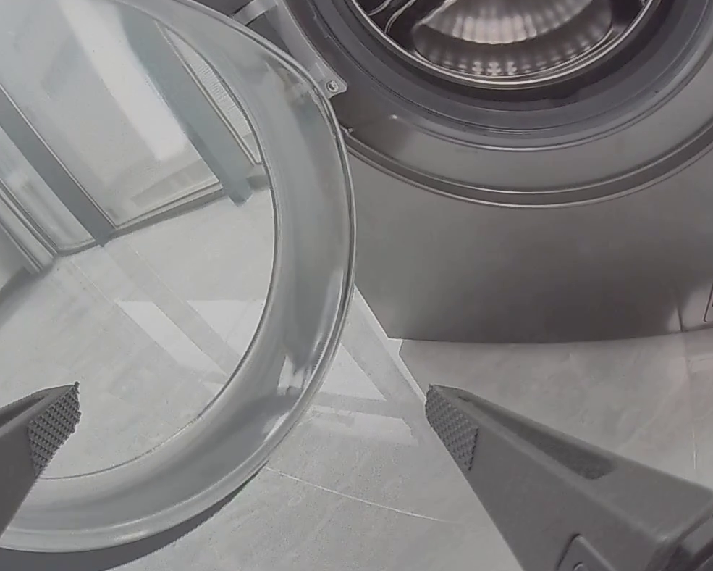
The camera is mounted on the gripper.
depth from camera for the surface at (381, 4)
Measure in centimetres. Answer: 47.6 cm
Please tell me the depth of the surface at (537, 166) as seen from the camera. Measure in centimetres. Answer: 31.4 cm
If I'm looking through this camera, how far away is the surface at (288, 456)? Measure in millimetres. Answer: 553 mm
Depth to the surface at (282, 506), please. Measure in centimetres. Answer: 49.8 cm
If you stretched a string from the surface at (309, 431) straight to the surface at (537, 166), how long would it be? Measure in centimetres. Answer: 46.6 cm
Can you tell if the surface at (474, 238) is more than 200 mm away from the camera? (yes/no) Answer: Yes
